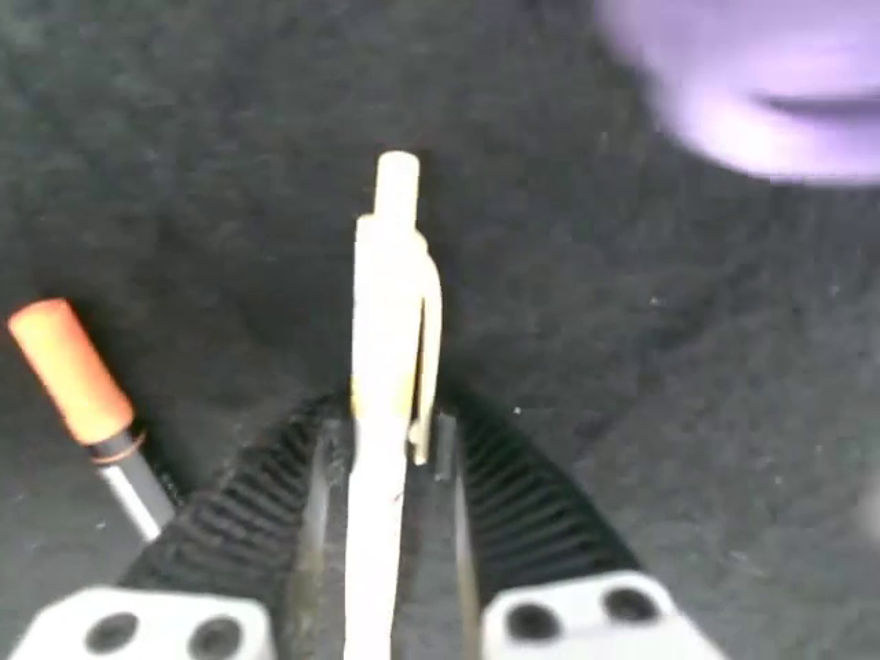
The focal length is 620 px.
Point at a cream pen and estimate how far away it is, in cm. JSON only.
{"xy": [392, 315], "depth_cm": 10.3}
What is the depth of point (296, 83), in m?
0.09
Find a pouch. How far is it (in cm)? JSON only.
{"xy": [770, 70], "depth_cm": 8.5}
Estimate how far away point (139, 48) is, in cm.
8.8
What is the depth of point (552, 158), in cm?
9.3
